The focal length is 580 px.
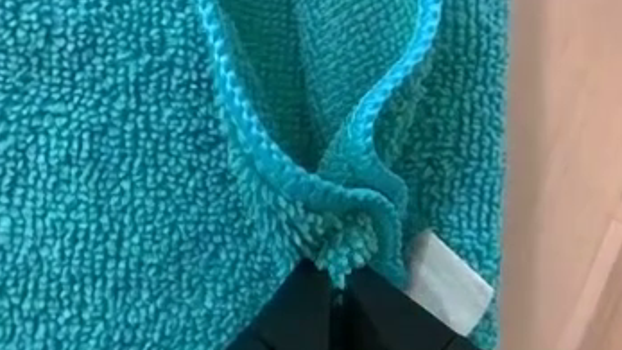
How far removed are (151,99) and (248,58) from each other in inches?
0.81

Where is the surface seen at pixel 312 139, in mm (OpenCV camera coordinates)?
(0, -7, 118)

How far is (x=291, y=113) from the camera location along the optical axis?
0.12 metres

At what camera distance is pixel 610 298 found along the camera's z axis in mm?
135

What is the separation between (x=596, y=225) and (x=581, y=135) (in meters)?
0.02

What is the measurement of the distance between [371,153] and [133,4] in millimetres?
54

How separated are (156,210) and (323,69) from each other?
43 mm

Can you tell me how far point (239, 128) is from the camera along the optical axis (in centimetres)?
10.9

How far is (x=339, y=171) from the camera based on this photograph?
0.11 m

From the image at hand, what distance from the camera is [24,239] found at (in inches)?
4.16

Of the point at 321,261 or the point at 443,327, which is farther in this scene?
the point at 321,261

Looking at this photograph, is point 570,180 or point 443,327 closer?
point 443,327

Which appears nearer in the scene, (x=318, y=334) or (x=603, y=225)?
(x=318, y=334)

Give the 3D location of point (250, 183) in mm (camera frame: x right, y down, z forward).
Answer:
(-12, 2, 112)

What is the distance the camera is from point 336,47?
4.63 inches

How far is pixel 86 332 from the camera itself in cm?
10.7

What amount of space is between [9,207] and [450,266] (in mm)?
86

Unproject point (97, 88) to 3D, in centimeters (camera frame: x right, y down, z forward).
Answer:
(-4.1, -1.6, 10.9)

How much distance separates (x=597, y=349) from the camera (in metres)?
0.13

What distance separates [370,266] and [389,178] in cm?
1.9

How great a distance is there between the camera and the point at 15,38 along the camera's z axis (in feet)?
0.35
